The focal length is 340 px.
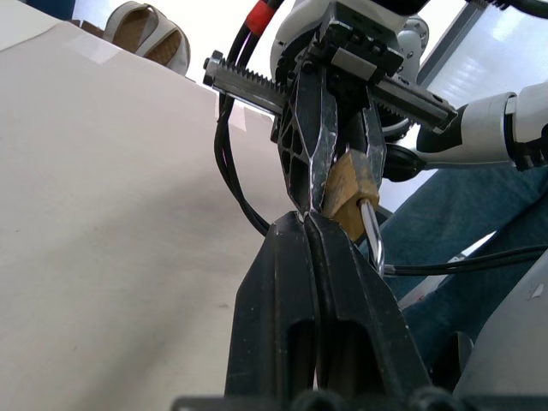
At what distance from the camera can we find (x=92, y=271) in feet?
0.74

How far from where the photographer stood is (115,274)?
9.16 inches

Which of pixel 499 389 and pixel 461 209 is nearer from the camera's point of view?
pixel 499 389

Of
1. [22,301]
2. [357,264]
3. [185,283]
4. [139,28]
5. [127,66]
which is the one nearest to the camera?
[357,264]

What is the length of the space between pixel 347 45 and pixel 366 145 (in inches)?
1.68

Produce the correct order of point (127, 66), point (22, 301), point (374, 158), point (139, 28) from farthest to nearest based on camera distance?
point (139, 28) > point (127, 66) > point (22, 301) > point (374, 158)

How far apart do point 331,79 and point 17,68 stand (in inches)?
16.24

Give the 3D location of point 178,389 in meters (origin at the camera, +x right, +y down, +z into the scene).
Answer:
(-0.055, 0.107, 0.194)

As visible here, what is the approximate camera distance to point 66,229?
24.2cm

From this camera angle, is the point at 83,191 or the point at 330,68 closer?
the point at 330,68

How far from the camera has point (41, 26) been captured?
0.51m

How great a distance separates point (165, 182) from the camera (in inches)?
13.69

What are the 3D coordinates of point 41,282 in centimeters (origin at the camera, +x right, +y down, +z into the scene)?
(-14.0, 4.7, 20.3)

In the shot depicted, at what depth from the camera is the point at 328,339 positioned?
6.2 centimetres

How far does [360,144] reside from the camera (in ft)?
0.43

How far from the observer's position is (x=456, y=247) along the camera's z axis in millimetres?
755

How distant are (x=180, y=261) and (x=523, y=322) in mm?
247

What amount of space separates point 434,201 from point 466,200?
0.07 metres

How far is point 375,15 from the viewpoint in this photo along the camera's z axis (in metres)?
0.15

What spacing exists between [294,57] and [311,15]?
2.1 centimetres

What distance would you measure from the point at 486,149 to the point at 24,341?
37.0 centimetres

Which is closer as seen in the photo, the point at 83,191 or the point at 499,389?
the point at 499,389

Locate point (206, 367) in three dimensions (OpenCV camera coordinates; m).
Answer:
(-0.042, 0.103, 0.213)
